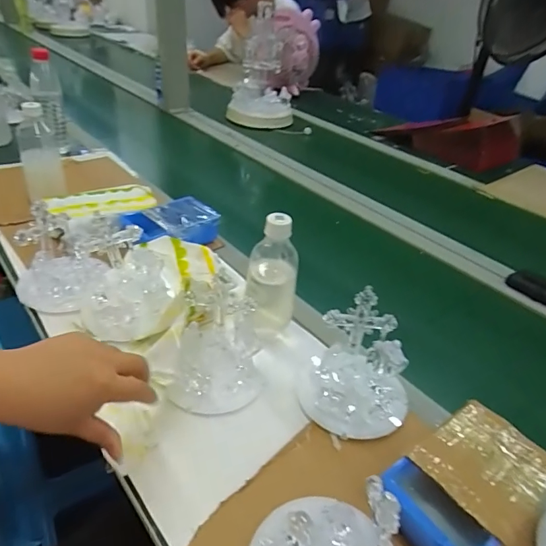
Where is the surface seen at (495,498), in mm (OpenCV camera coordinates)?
(195, 198, 386)

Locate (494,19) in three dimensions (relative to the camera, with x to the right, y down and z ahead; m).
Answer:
(0.734, -0.839, 1.455)

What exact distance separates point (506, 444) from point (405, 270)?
1.611 ft

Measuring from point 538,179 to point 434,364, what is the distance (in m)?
0.75

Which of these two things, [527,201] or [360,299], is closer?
[360,299]

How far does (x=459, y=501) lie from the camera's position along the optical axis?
0.38 metres

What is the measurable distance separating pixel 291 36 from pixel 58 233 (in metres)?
1.35

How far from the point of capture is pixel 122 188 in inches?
31.98

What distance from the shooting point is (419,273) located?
0.87m

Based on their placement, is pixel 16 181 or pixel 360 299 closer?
pixel 360 299

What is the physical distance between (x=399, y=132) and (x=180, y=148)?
2.468 feet

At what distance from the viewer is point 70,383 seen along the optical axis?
0.35 metres

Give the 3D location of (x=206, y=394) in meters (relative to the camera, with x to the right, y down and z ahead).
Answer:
(-0.077, 0.141, 0.508)

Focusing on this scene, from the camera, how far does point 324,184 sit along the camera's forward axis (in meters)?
1.11

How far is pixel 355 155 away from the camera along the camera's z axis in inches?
51.10

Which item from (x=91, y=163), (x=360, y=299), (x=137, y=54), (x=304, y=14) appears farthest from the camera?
(x=137, y=54)

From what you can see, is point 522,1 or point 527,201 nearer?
point 527,201

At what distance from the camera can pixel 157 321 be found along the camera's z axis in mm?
571

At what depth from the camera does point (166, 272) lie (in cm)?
64.4

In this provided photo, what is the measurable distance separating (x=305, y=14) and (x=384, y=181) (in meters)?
0.84

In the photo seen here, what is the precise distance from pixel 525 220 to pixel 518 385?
0.51 metres

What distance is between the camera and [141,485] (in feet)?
1.38

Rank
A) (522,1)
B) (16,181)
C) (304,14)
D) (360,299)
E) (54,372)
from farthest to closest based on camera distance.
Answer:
1. (304,14)
2. (522,1)
3. (16,181)
4. (360,299)
5. (54,372)
